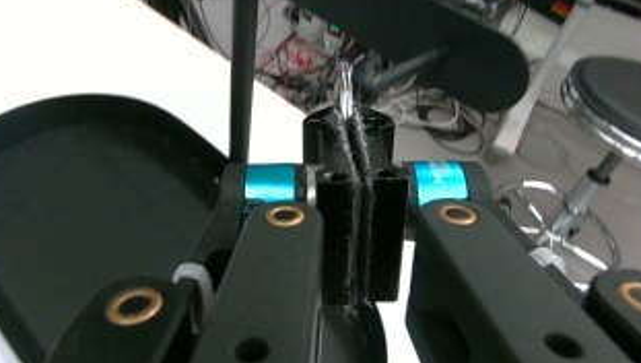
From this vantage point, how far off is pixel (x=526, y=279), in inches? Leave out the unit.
2.5
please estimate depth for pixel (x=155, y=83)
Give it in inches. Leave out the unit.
15.3
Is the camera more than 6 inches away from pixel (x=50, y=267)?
Yep.
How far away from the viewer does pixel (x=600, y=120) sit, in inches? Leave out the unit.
30.0
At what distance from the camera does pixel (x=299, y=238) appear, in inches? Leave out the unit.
2.9
